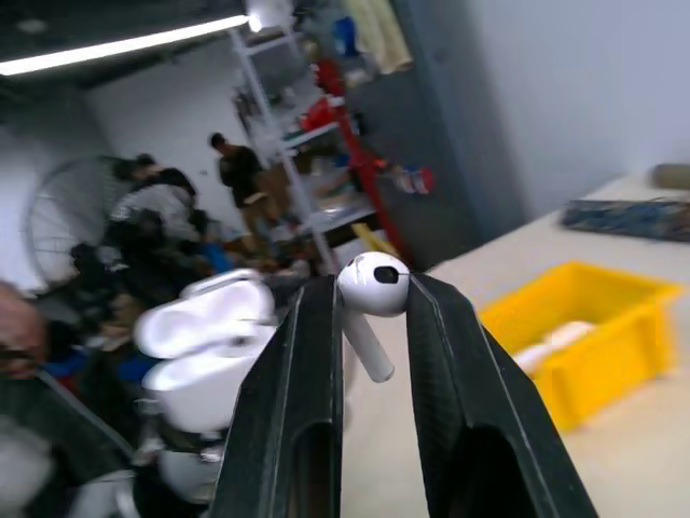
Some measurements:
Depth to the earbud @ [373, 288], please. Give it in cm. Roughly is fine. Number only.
10
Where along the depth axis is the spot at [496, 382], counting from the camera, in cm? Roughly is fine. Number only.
6
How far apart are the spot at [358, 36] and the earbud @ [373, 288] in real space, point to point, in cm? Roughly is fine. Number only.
108
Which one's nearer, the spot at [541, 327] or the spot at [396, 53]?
spot at [541, 327]
